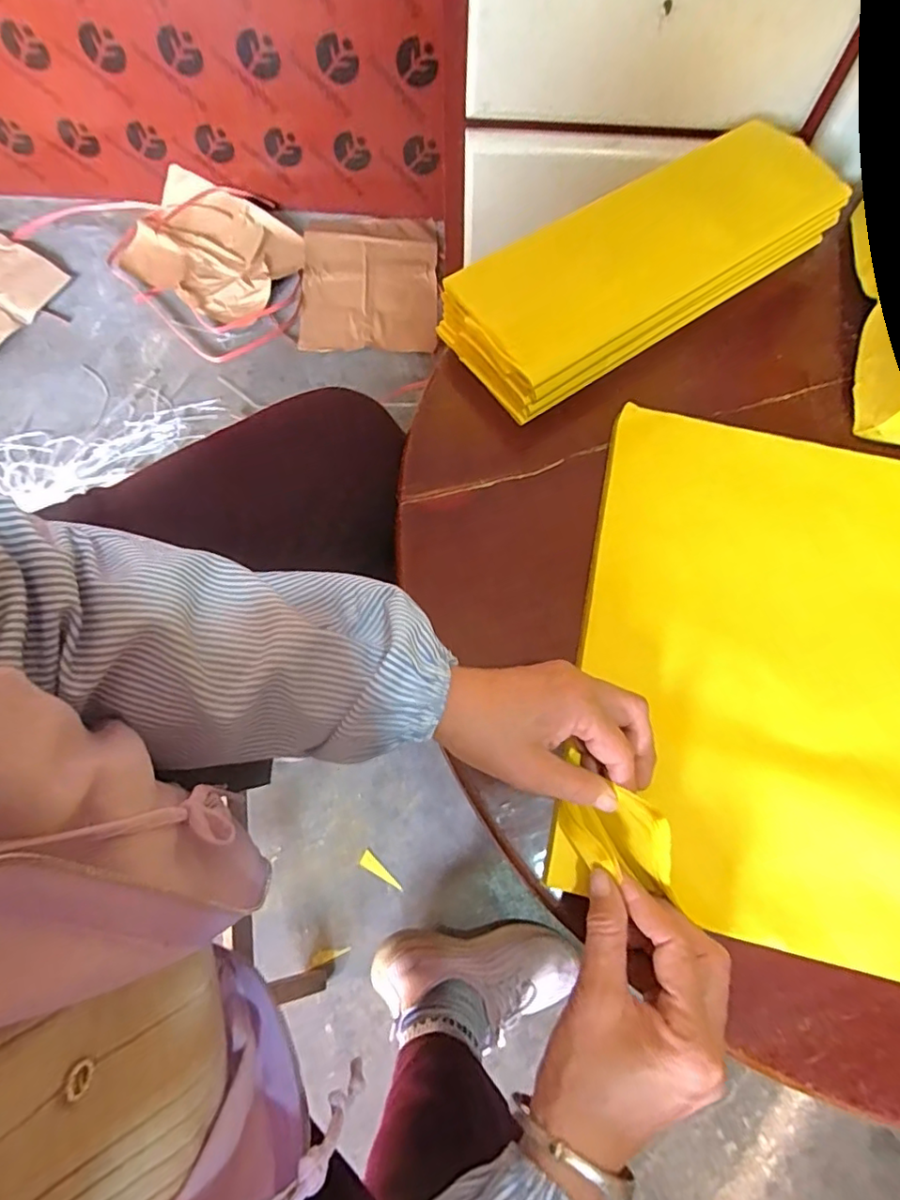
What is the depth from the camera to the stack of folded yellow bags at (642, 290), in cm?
47.2
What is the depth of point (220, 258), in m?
1.11
